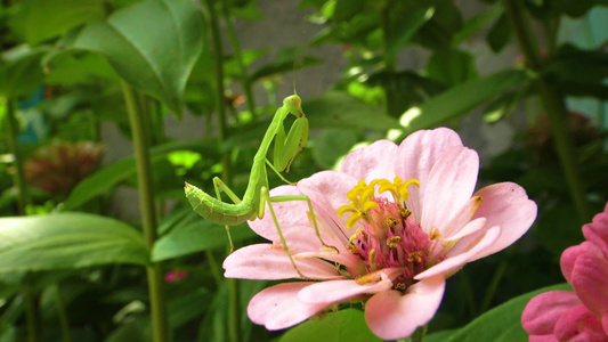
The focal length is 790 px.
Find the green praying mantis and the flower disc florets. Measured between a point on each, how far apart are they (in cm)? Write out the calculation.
Green praying mantis: at (260, 179), depth ≈ 17.5 cm
Flower disc florets: at (386, 233), depth ≈ 15.9 cm
Difference in the image plane ≈ 2.8 cm
Depth difference = 17.5 - 15.9 = 1.6 cm
Distance = √(difference in the image plane² + depth difference²) = √(2.8² + 1.6²) = 3.2 cm
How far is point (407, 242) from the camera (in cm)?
15.7
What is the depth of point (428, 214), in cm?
15.8
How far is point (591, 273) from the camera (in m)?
0.140
